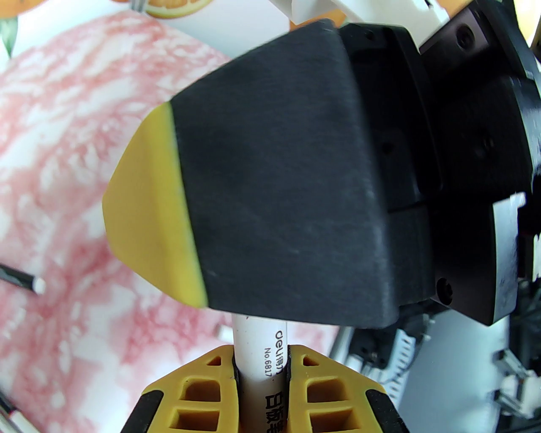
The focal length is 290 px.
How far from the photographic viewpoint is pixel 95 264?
9.14 inches

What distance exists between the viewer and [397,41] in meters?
0.048

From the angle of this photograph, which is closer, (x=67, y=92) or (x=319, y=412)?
(x=319, y=412)

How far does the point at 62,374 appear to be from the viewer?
167 mm

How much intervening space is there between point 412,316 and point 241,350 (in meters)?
0.362

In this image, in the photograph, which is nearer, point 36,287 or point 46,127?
point 36,287

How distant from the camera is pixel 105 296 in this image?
223mm

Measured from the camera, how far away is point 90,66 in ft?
1.133

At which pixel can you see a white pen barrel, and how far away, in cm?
(258, 336), 7.0 cm

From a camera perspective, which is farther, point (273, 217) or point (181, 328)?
point (181, 328)

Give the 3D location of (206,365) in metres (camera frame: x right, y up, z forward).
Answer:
(-0.017, -0.044, 0.075)

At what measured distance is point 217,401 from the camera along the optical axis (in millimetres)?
75

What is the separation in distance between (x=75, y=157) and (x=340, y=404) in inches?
13.34

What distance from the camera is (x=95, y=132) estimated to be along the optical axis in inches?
11.69

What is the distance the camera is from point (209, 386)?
0.237 ft

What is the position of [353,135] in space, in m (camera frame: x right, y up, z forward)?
(0.015, 0.013, 0.043)

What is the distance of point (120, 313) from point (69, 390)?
0.096 m

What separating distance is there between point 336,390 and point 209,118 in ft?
0.257
